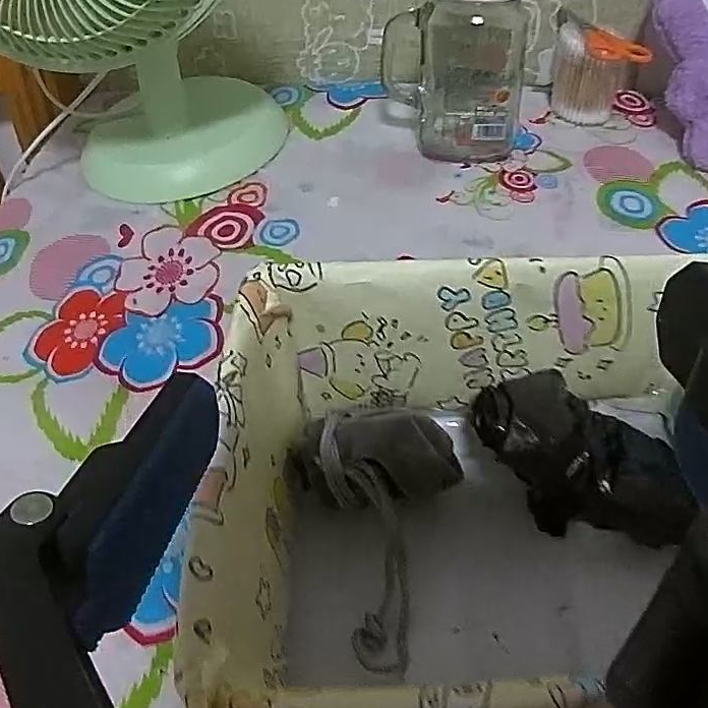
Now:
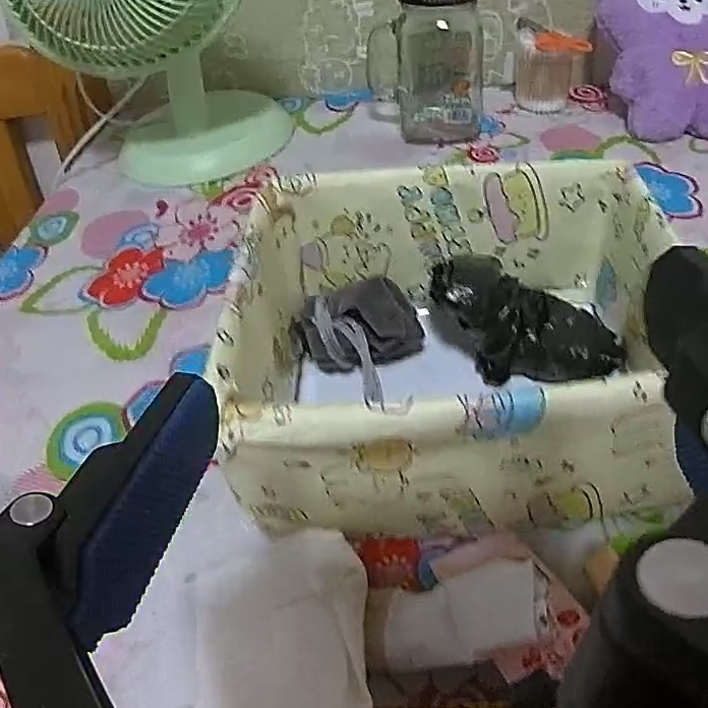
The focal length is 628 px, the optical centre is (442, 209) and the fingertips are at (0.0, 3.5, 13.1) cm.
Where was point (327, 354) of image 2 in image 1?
[333, 498]
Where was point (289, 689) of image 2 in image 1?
out of view
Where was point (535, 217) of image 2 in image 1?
[615, 324]
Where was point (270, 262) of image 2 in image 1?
[258, 389]
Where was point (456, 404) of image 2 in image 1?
[539, 694]
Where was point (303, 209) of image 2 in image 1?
[304, 309]
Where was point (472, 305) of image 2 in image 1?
[535, 455]
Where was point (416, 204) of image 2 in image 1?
[461, 309]
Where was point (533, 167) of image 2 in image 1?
[621, 262]
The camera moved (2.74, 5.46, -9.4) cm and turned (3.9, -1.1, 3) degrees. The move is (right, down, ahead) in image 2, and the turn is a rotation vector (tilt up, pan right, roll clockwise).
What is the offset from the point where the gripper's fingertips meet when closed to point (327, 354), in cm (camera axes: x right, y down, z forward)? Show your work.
Same point in image 1: (333, 498)
Lens distortion: too large to triangulate
Depth by eye: about 30.6 cm
Right of the camera: about -5.8 cm
Down from the camera: about 7.3 cm
Offset = (right, down, depth) - fingertips = (-5.8, 7.3, 30.6) - (0.0, 3.5, 13.1) = (-5.8, 3.8, 17.5) cm
If I closed now, would that point be between the fingertips? no
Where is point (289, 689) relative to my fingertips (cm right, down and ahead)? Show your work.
Same point in image 1: out of view, so can't triangulate
Depth by eye: about 15.6 cm
Right of the camera: about -5.0 cm
Down from the camera: about 15.7 cm
Offset = (right, down, depth) - fingertips = (-5.0, 15.7, 15.6) - (0.0, 3.5, 13.1) = (-5.0, 12.2, 2.5) cm
If I closed now, would that point be between the fingertips? no
